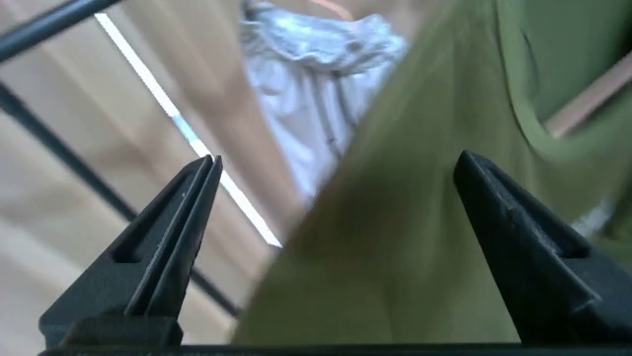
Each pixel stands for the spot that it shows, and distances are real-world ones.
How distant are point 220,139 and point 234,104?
0.275 ft

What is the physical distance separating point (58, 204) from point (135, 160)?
0.163 meters

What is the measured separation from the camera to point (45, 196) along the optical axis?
1.989 ft

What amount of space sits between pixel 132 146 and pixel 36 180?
17.2 centimetres

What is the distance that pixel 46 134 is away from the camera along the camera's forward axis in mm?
371

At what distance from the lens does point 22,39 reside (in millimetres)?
349

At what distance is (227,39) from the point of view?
24.63 inches

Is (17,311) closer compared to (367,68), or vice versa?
(367,68)

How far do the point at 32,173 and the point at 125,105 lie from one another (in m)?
0.206

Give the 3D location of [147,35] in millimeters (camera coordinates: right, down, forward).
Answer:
(-289, -250, 560)

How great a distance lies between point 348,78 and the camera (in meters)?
0.416

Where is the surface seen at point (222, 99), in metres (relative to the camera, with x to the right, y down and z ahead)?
(-0.191, -0.166, 0.680)

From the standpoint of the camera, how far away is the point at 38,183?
59.0cm

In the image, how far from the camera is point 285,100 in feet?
1.914

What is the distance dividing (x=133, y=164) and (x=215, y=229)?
0.268 meters

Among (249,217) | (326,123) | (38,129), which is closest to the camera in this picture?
(38,129)

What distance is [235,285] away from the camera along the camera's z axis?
960mm

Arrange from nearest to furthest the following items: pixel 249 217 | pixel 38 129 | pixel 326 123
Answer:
pixel 38 129, pixel 326 123, pixel 249 217

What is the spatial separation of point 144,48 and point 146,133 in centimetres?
16.0

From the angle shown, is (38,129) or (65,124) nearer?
(38,129)

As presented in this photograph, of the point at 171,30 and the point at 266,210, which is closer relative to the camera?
the point at 171,30

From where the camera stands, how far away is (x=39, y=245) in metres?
0.649

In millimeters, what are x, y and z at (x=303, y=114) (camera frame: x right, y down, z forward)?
(-17, -113, 573)
